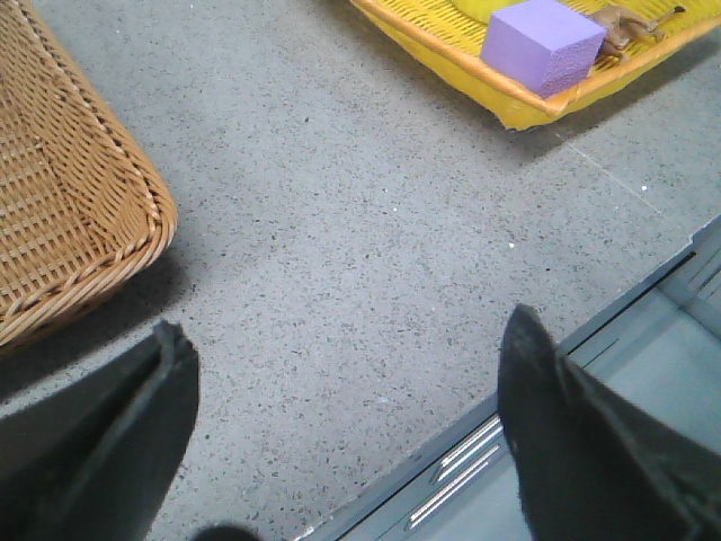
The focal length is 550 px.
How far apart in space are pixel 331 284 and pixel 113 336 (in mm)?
126

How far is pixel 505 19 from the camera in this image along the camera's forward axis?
0.390m

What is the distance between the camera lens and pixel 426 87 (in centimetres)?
45.8

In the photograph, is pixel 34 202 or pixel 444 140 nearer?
pixel 34 202

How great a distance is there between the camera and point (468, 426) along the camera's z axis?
12.20 inches

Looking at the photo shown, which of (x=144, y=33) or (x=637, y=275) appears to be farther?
(x=144, y=33)

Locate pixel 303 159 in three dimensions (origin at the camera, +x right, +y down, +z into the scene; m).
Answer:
(-0.042, -0.063, 0.403)

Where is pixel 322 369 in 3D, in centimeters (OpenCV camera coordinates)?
(-2.1, 6.8, 30.4)

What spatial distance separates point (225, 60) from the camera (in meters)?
0.471

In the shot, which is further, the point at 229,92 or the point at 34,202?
the point at 229,92

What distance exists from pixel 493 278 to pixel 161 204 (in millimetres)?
200

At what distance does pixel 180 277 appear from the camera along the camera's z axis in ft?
1.100

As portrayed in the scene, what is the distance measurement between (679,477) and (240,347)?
0.267 metres

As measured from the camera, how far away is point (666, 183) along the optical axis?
0.405 metres

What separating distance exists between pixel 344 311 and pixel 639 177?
24.4cm

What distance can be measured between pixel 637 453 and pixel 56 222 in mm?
348

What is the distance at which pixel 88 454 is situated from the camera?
0.074 m

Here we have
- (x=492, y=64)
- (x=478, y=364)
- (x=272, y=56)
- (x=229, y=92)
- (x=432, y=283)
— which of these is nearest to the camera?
(x=478, y=364)

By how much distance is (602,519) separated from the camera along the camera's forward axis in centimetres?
7.7

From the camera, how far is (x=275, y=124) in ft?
1.392

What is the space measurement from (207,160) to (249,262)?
9.7 centimetres

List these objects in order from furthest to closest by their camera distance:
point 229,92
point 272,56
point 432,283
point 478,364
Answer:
point 272,56
point 229,92
point 432,283
point 478,364

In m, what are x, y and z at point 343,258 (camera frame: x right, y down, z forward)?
(-0.012, 0.008, 0.350)
